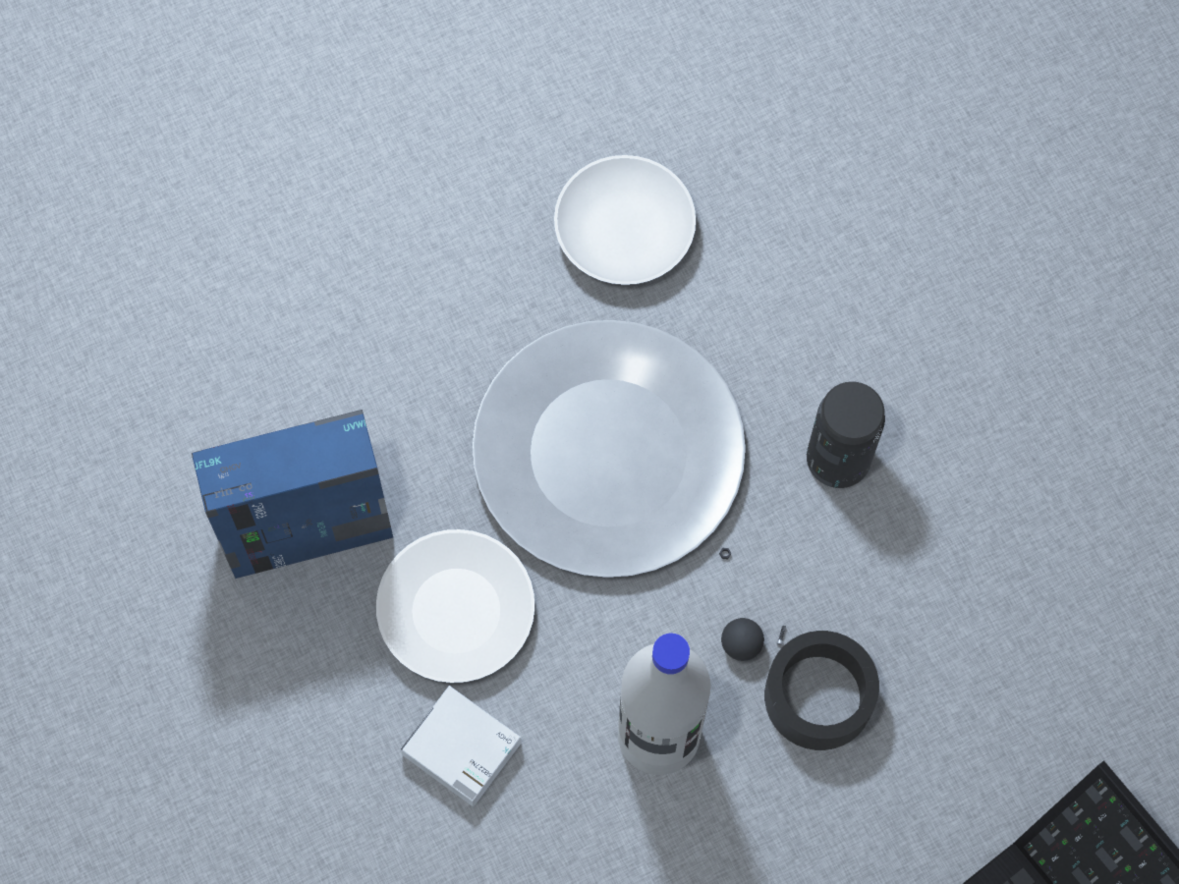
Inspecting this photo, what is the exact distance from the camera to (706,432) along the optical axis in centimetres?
237.0

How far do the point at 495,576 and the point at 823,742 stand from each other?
0.343m

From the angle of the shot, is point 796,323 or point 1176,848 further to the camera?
point 796,323

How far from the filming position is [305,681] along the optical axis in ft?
7.534

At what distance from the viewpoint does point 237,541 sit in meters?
2.231

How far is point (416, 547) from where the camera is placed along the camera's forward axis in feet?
7.605

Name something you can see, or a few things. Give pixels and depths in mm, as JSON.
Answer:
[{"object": "bowl", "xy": [625, 219], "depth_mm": 2451}, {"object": "bottle", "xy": [662, 705], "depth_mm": 2070}]

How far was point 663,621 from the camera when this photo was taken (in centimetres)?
231.8

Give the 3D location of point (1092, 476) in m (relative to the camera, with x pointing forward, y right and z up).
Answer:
(2.368, 0.481, -0.033)

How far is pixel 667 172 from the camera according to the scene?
7.992ft

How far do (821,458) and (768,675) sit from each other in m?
0.210

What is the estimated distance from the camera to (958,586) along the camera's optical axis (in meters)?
2.331

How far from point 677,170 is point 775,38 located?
18.0 cm

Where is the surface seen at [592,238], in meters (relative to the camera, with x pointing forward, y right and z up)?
(2.444, 0.003, 0.201)

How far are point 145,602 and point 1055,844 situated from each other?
2.830 ft

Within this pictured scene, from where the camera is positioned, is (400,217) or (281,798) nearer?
(281,798)

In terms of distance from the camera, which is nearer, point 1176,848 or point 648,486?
point 1176,848

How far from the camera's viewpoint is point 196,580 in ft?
7.638
